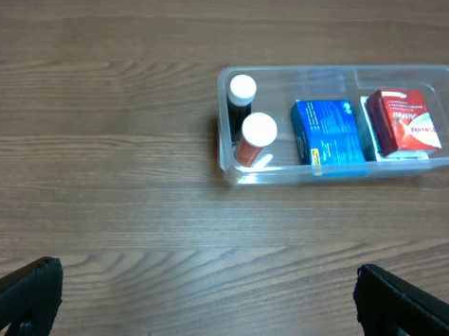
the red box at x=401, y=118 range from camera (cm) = 39
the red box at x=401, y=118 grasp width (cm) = 8
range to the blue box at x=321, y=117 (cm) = 43
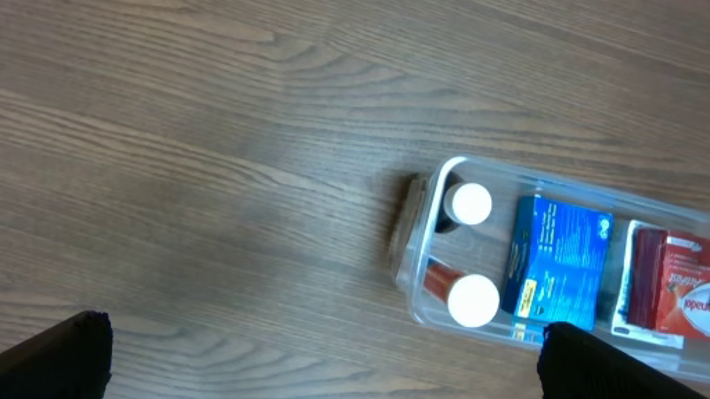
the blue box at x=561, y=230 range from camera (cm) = 41
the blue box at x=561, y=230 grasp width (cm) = 8
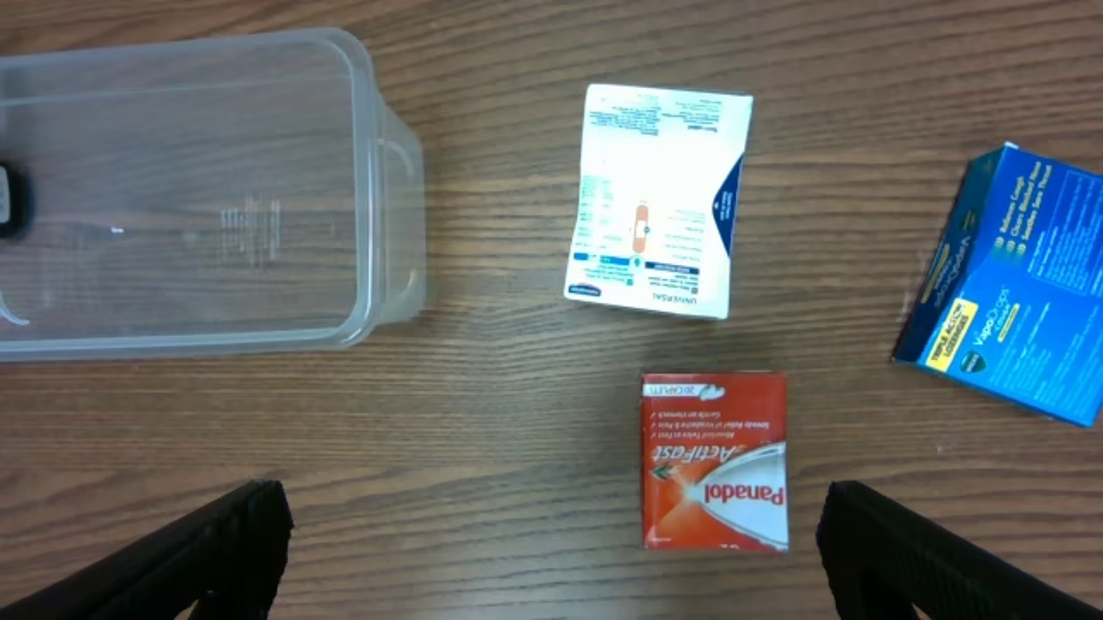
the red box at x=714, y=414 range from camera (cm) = 27
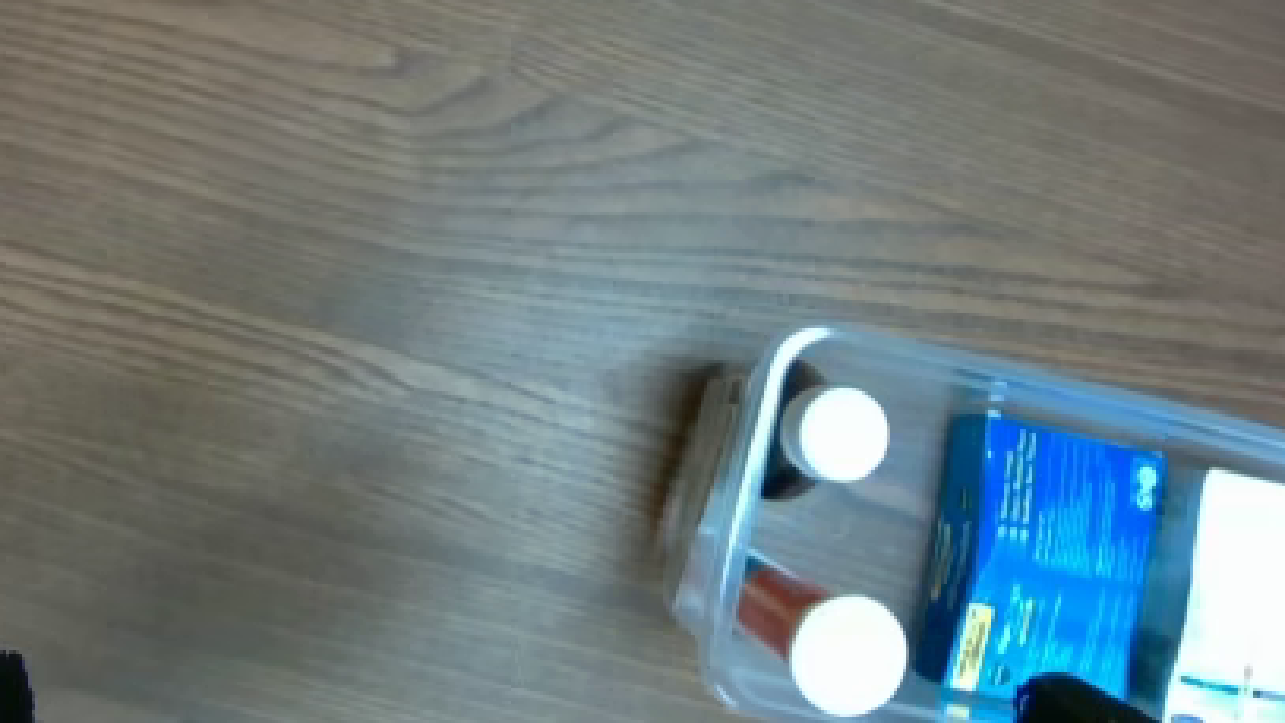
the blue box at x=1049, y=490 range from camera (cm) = 41
